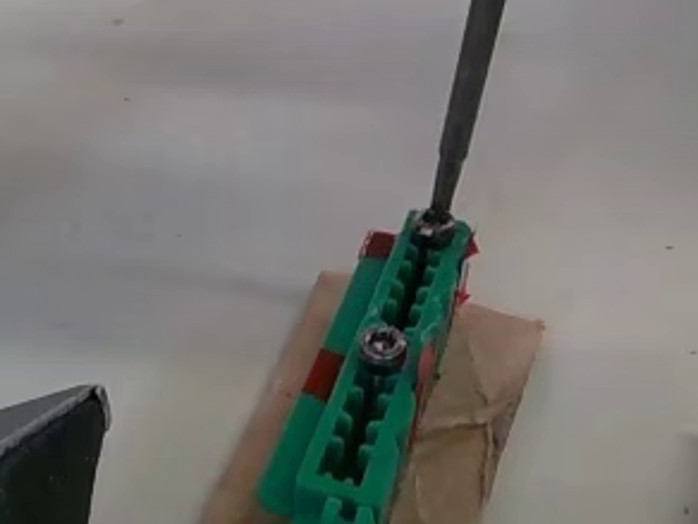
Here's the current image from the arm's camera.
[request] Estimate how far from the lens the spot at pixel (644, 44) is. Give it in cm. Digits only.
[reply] 18.6
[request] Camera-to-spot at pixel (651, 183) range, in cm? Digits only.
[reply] 15.2
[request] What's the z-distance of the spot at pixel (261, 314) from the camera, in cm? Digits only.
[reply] 12.7
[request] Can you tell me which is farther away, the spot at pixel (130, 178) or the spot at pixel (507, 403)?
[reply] spot at pixel (130, 178)
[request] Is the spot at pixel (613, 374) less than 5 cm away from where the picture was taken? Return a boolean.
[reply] false
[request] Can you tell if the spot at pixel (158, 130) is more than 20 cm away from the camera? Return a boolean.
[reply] false
